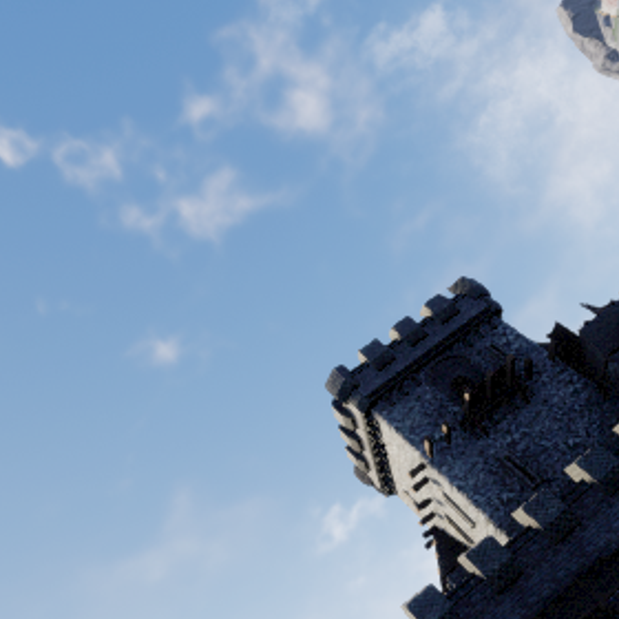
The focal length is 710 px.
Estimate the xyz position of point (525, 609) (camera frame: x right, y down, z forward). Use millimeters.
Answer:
(8017, 11097, 25429)

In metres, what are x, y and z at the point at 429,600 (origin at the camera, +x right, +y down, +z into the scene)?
(4.60, 10.96, 25.88)

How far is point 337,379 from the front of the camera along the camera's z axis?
4136 centimetres

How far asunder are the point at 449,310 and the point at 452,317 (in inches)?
16.7

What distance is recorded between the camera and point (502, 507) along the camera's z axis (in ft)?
113

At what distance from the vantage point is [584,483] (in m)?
28.3

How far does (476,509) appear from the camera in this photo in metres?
35.0

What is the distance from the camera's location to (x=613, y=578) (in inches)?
983

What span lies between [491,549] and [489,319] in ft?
60.3

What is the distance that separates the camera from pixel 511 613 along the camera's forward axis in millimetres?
25418

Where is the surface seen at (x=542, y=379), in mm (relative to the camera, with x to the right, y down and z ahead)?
(13103, 4024, 39181)

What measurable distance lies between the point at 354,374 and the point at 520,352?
9629mm

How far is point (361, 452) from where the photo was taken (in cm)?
4496

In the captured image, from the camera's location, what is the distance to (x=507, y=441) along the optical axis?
37.0 m

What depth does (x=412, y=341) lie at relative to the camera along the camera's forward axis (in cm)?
4203
